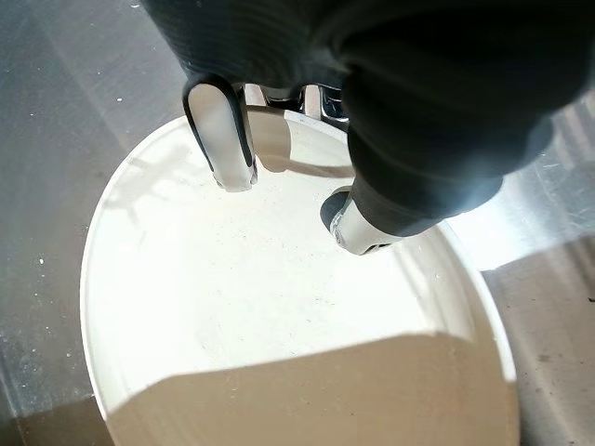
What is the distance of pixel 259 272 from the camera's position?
0.183 meters

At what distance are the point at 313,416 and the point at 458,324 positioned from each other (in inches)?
4.27

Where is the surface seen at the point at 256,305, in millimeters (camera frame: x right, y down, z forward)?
(-30, 42, 185)

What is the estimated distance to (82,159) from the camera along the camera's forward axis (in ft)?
0.723

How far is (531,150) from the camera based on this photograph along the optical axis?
6.0 centimetres

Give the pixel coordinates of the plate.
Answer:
[280, 308]

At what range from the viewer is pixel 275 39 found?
0.074m

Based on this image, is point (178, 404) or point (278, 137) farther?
point (178, 404)

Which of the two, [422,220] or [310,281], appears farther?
[310,281]

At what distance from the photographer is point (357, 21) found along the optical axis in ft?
0.179

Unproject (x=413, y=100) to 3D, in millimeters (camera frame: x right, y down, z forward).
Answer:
(23, -30, 63)

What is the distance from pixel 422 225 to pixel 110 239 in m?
0.191

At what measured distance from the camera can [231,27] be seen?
0.241 feet

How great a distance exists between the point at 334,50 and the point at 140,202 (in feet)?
0.548

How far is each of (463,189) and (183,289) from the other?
0.184 m

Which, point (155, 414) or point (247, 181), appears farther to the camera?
point (155, 414)

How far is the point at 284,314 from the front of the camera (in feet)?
0.579

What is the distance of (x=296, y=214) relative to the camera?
0.169 metres
